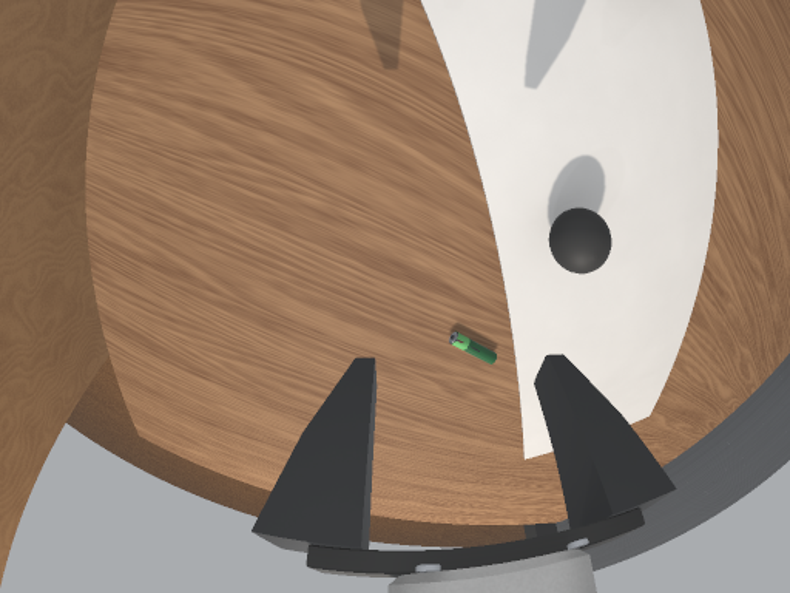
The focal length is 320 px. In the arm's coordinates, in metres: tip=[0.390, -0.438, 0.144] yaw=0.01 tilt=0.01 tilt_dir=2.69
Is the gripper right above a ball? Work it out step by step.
Ball: pixel (580, 240)
Going straight down, the gripper lands at: (437, 241)
Gap right in the image ~ 0.075 m
Gap up in the image ~ 0.024 m
Image right, in the arm's axes = (cos(yaw), sin(yaw)) = (cos(0.01), sin(0.01)) = (1.000, 0.010)
Image up, in the arm's axes = (-sin(yaw), cos(yaw)) = (-0.010, 1.000)
Move = gap right * image right + gap up * image up = 0.075 * (1.000, 0.010) + 0.024 * (-0.010, 1.000) = (0.075, 0.025) m
Target = tip + move = (0.390, -0.438) + (0.075, 0.025) = (0.465, -0.413) m
Distance to move = sqrt(0.075**2 + 0.025**2) = 0.079 m
Lined up (within 0.02 m)? 0.079 >= 0.02, so no
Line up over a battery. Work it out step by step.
Battery: pixel (472, 348)
Going straight down, the gripper lands at: (437, 241)
Gap right in the image ~ 0.034 m
Gap up in the image ~ -0.083 m
Image right, in the arm's axes = (cos(yaw), sin(yaw)) = (cos(0.01), sin(0.01)) = (1.000, 0.010)
Image up, in the arm's axes = (-sin(yaw), cos(yaw)) = (-0.010, 1.000)
Move = gap right * image right + gap up * image up = 0.034 * (1.000, 0.010) + (-0.083) * (-0.010, 1.000) = (0.035, -0.083) m
Target = tip + move = (0.390, -0.438) + (0.035, -0.083) = (0.425, -0.521) m
Distance to move = sqrt(0.035**2 + (-0.083)**2) = 0.090 m
Lined up already (within 0.02 m)? 0.090 >= 0.02, so no
